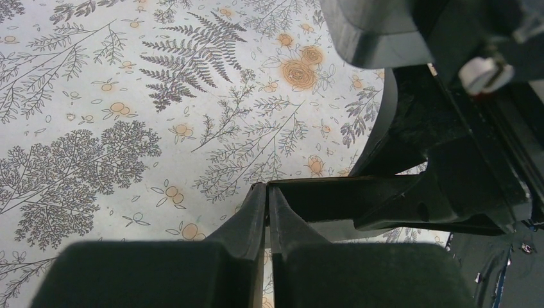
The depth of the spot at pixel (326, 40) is 0.367 meters.
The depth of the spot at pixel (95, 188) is 0.214 meters.
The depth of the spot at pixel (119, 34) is 0.284 meters.
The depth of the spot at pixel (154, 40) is 0.293 meters.
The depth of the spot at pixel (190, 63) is 0.292 meters.
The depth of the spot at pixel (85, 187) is 0.213 meters.
